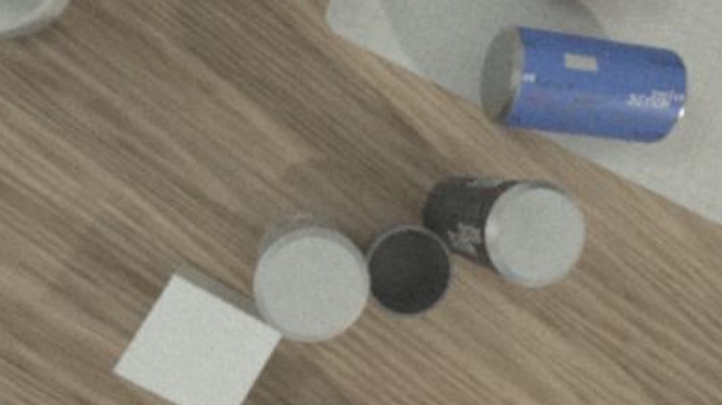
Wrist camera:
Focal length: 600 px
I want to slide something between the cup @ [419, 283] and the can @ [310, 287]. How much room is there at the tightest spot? around 1.1 cm
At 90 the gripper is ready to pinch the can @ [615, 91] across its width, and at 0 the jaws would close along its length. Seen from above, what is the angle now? around 4 degrees
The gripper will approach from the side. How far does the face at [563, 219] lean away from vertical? around 90 degrees
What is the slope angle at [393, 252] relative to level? around 0 degrees
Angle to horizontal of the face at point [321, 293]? around 0 degrees
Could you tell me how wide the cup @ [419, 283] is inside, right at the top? around 5.3 cm
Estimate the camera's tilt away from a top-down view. around 9 degrees
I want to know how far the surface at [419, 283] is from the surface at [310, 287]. around 15.7 cm
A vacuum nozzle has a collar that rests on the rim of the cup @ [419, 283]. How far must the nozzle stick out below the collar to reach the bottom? around 4.4 cm
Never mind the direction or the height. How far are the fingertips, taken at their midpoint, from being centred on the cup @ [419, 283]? around 3.9 cm
